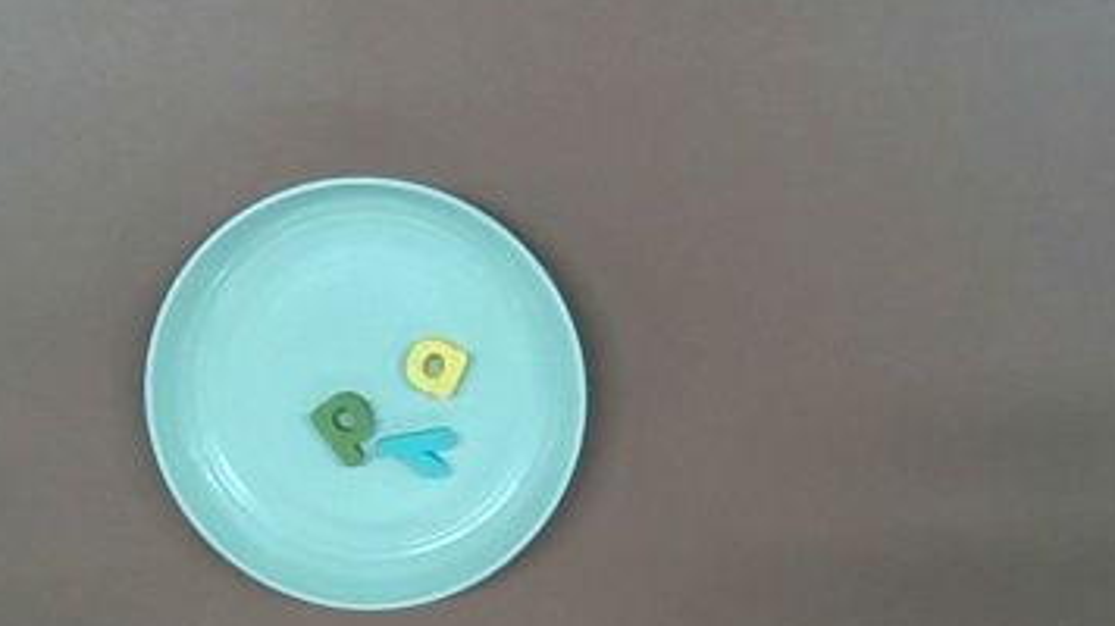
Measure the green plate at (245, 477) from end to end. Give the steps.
Real size ≈ 20.0 cm
Endpoints: (145, 394), (590, 394)
Size in pixels = 590 − 145 = 445 px
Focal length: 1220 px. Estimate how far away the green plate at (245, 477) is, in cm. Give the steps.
Depth = focal length × real size / size in pixels = 1220 × 20.0 / 445 = 54.8 cm
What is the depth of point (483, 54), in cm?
54.7
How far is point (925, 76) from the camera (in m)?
0.540
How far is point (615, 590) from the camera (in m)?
0.579
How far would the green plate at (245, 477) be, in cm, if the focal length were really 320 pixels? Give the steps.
Depth = focal length × real size / size in pixels = 320 × 20.0 / 445 = 14.4 cm
